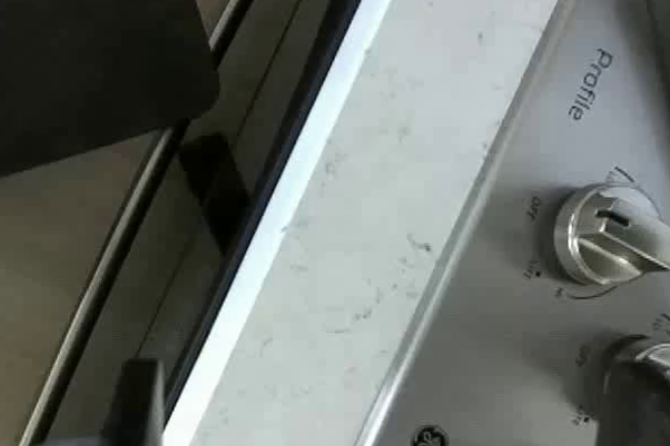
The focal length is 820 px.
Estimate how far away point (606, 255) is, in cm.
32.7
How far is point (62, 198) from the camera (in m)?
1.152
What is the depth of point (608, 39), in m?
0.347
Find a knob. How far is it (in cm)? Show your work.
Pixel: (620, 234)
Edges: (596, 184), (626, 282)
Span in pixels = √((626 - 596)² + (282 - 184)²) = 102 px
Actual span ≈ 4.3 cm
Distance = focal length × actual span / span in pixels = 820 × 4.3 / 102 = 34.6 cm
